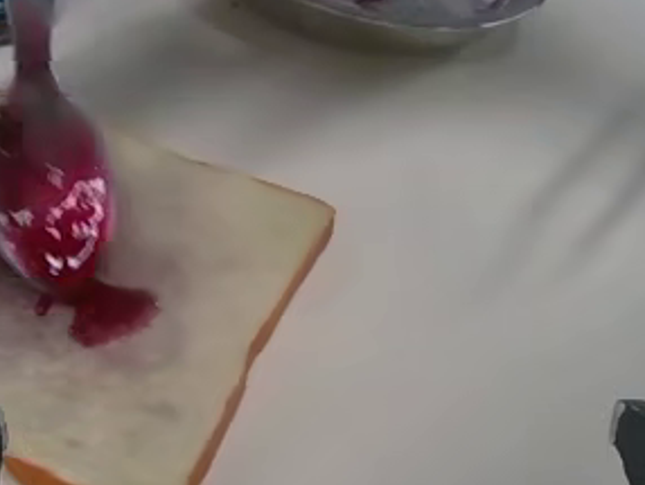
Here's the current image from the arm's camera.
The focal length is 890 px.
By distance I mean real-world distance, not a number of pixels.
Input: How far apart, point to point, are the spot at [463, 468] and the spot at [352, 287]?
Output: 2.3 inches
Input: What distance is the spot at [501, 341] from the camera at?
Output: 9.2 inches
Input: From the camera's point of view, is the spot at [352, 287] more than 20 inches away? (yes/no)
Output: no
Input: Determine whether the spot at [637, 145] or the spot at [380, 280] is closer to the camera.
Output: the spot at [380, 280]
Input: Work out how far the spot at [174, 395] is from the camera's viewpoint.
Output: 7.2 inches
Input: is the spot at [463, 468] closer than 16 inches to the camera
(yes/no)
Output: yes
